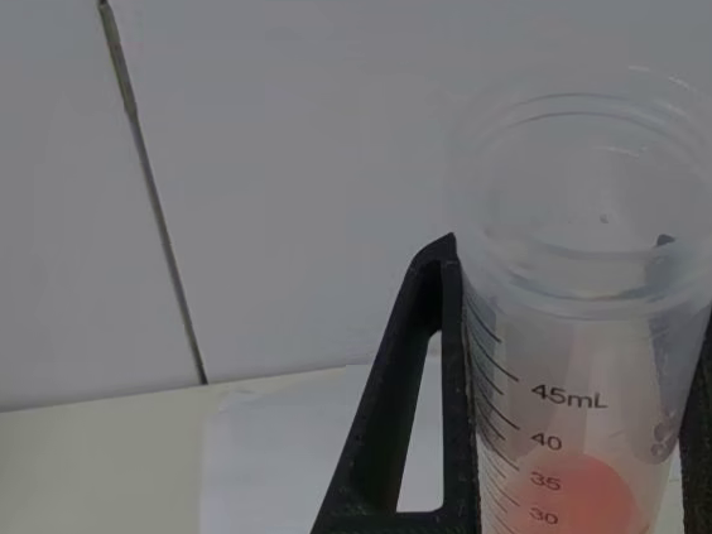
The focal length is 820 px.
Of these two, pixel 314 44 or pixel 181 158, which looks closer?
pixel 314 44

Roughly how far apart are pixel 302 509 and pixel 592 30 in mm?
249

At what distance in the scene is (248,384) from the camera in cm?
44.5

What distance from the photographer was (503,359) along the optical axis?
0.10 m

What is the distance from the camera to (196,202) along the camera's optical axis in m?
0.39

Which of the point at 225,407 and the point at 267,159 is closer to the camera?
the point at 267,159

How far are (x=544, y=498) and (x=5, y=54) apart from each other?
1.013 ft

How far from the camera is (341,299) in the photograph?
1.405ft

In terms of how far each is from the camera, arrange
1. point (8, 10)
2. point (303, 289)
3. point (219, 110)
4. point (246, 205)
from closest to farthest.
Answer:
1. point (8, 10)
2. point (219, 110)
3. point (246, 205)
4. point (303, 289)

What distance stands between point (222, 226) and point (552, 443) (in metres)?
0.31

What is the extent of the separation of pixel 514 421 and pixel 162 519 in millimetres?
304

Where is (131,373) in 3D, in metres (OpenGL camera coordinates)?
(-0.112, -0.055, -0.444)

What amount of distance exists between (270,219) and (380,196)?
0.05 meters

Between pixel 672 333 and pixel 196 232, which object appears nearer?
pixel 672 333

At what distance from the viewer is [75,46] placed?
13.72 inches

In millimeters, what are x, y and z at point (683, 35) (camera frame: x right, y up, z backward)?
(151, 107, -358)

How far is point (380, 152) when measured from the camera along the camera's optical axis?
382 mm

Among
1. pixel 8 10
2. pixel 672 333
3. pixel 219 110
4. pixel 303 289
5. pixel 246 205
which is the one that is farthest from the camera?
pixel 303 289

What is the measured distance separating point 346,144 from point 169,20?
8.8 centimetres

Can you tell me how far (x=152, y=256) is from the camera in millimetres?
406

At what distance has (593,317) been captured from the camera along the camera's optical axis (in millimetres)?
89

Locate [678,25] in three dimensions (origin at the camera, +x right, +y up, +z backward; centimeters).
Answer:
(14.7, 11.1, -35.5)

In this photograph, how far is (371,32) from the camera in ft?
1.15
